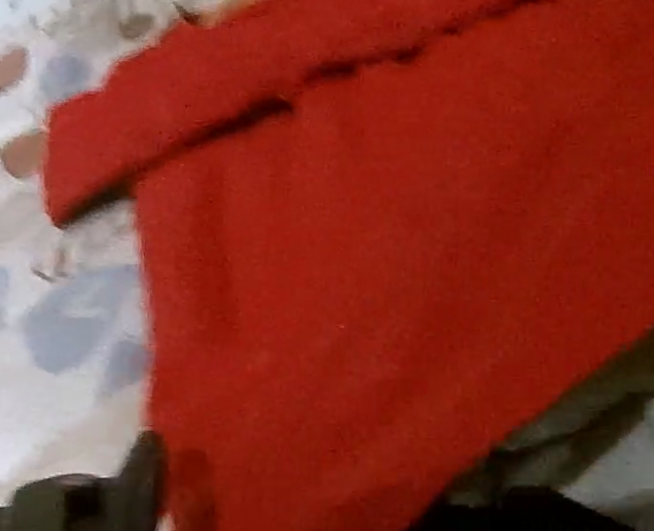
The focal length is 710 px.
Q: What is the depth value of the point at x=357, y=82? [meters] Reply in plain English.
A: Estimated at 0.326 metres.
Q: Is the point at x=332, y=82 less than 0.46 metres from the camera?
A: yes
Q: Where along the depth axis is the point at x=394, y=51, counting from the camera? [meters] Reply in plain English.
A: 0.332 metres or so.
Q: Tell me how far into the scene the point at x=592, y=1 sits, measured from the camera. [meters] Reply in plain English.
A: Maybe 0.284 metres.
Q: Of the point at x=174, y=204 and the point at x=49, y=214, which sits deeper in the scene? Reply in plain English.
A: That would be the point at x=49, y=214.
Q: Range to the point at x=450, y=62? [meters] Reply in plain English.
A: It's about 0.300 metres away.
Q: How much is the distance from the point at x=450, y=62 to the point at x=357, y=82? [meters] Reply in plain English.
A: I get 0.048 metres.
